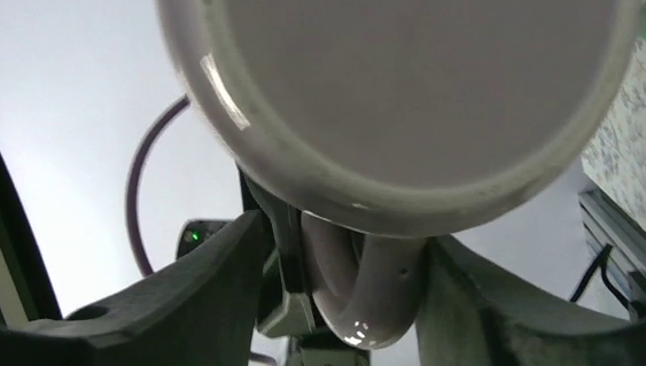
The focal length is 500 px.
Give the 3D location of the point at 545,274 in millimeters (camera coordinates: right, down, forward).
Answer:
(321, 132, 711)

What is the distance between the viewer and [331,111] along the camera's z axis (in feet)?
0.301

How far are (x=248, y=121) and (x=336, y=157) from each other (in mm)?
17

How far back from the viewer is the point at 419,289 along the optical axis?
0.116 meters

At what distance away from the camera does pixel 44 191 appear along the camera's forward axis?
2.869ft

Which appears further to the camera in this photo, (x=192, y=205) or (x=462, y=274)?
(x=192, y=205)

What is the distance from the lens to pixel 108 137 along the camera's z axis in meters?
0.812

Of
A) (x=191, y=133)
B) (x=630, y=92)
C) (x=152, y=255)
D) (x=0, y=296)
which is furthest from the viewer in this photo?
(x=0, y=296)

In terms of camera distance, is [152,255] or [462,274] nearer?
[462,274]

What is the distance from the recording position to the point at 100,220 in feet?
2.825

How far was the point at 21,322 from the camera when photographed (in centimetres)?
207.9

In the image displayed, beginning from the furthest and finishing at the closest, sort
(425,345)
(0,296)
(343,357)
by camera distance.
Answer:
(0,296) → (343,357) → (425,345)

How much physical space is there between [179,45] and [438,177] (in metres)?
0.054

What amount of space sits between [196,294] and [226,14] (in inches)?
1.92

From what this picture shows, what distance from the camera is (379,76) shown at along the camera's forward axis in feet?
0.299

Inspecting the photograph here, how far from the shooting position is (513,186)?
0.096 m

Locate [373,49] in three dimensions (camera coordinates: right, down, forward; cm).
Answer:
(0.9, -2.5, 9.0)

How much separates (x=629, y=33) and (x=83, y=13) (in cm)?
82.7

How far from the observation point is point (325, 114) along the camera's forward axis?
9.2 centimetres

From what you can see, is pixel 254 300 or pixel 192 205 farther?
pixel 192 205

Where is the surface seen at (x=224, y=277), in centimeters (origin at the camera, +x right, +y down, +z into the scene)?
(-2.0, 1.9, 10.1)

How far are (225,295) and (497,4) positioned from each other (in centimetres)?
7.7

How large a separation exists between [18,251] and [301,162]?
2.374 metres
